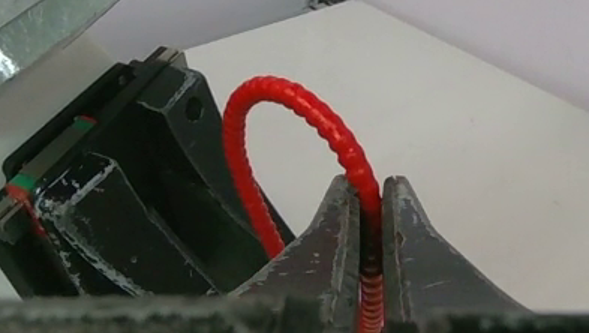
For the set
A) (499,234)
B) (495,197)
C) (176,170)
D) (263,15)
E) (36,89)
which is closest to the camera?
(36,89)

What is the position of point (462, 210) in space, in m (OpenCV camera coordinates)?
(0.150, 0.039, 0.566)

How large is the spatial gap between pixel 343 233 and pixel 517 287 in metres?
0.431

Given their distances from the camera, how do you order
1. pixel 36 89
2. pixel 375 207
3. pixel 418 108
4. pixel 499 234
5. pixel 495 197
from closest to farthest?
pixel 375 207
pixel 36 89
pixel 499 234
pixel 495 197
pixel 418 108

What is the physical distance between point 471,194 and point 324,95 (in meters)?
0.211

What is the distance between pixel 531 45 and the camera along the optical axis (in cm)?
74.2

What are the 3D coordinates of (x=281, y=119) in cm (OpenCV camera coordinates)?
(-1.2, -5.0, 67.4)

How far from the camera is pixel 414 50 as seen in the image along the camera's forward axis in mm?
808

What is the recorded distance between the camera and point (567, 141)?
0.656 meters

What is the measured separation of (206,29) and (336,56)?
0.206m

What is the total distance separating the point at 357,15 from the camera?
88.5 centimetres

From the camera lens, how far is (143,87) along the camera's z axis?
0.199 m

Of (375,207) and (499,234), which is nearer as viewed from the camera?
(375,207)

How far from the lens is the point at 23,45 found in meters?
0.145

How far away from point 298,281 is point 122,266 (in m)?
0.106

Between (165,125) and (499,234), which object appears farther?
(499,234)

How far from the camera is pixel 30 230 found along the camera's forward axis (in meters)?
0.186

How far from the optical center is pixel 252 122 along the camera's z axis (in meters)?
0.666

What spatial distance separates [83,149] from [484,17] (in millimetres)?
686

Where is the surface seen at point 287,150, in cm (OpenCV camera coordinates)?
(-0.5, -1.6, 63.0)

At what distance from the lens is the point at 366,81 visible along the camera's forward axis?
743mm

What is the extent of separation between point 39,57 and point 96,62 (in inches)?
2.12

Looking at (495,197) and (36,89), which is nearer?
(36,89)
